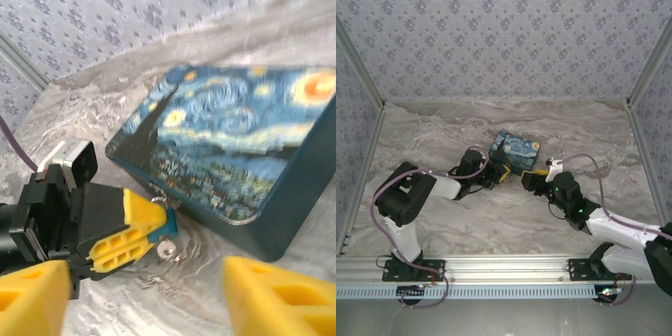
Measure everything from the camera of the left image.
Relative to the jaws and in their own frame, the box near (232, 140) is 6 centimetres right, 1 centimetre up and 12 centimetres forward.
